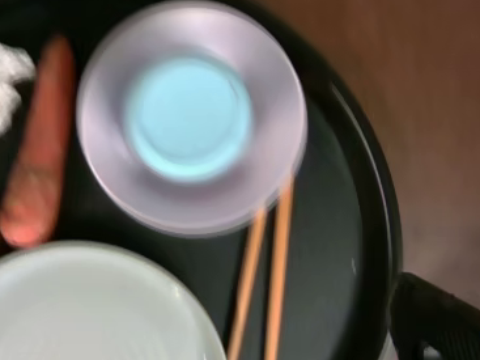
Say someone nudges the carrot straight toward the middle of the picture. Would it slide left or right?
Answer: Right
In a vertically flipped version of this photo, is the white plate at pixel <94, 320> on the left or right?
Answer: Left
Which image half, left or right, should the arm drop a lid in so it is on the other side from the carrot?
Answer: Right
